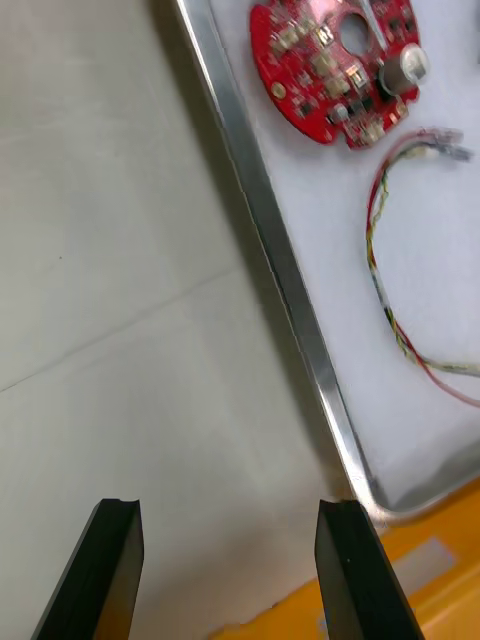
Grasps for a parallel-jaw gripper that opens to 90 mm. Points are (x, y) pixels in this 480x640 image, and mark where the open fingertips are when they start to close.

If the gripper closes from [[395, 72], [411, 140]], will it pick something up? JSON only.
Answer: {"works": false, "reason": "finger_hits_object"}

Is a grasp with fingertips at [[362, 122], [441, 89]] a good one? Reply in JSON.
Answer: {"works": false, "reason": "slips"}

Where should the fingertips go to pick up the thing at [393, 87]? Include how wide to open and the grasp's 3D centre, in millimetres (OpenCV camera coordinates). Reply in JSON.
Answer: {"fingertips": [[384, 33], [412, 113]], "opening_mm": 40, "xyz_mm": [84, -124, 197]}

